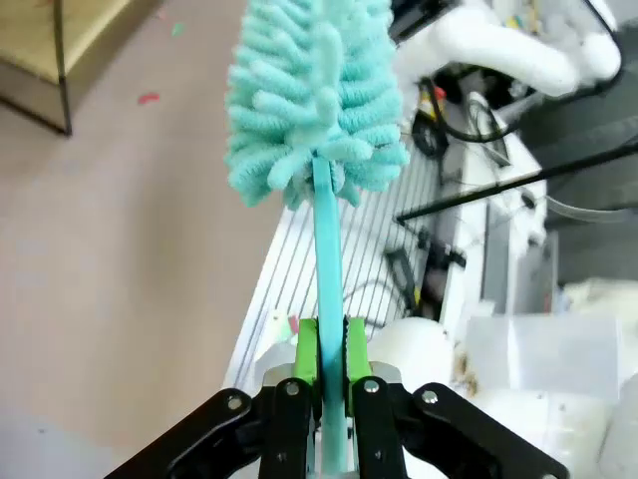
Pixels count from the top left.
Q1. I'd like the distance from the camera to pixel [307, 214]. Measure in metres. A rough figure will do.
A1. 0.83m.

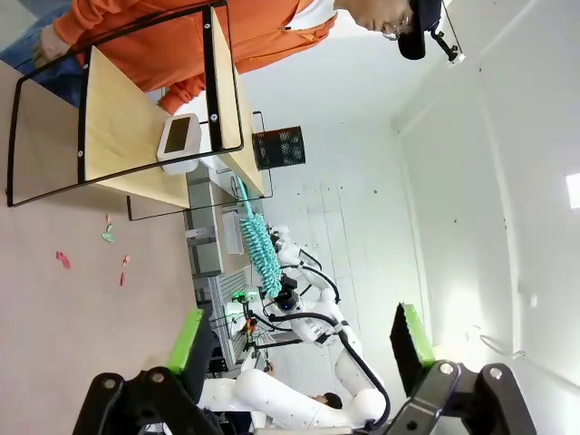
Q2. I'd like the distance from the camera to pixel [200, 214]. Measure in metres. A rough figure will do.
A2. 2.23m.

